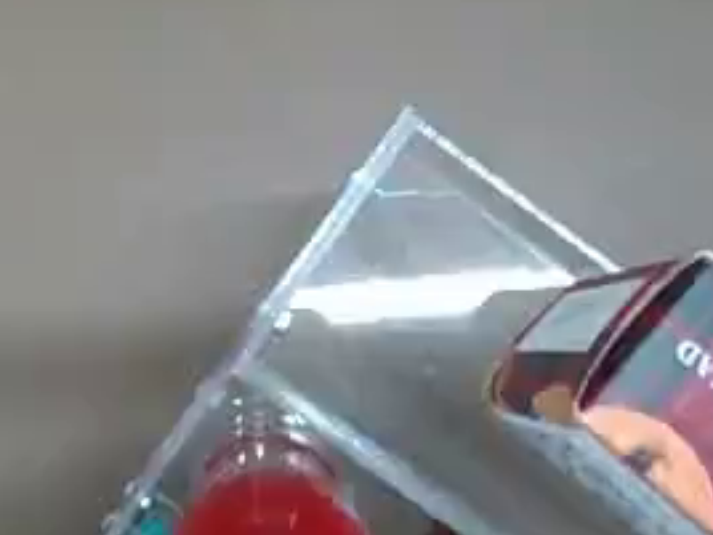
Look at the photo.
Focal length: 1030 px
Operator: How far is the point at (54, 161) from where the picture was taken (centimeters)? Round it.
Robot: It's roughly 42 cm from the lens.
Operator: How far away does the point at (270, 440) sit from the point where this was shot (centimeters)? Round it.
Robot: I'd estimate 26 cm.
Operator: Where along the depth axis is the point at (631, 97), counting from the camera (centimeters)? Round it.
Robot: Depth: 44 cm.
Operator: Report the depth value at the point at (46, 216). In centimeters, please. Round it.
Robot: 42 cm.
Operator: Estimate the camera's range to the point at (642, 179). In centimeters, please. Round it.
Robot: Depth: 44 cm.
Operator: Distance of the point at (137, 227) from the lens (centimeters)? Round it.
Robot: Around 42 cm.
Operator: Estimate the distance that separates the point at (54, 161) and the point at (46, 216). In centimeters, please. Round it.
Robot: I'd say 2 cm.
